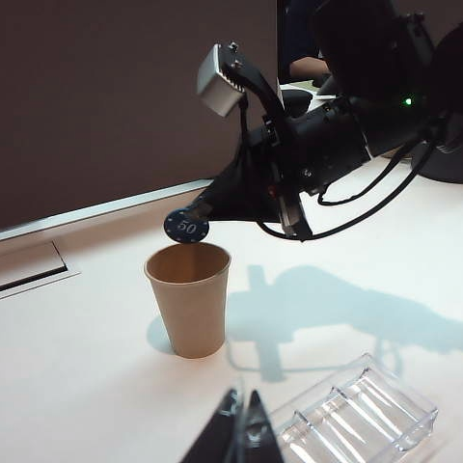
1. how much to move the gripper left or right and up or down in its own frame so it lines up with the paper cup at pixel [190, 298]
Move 73 mm left and 151 mm down.
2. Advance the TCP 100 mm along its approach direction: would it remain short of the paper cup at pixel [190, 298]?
Yes
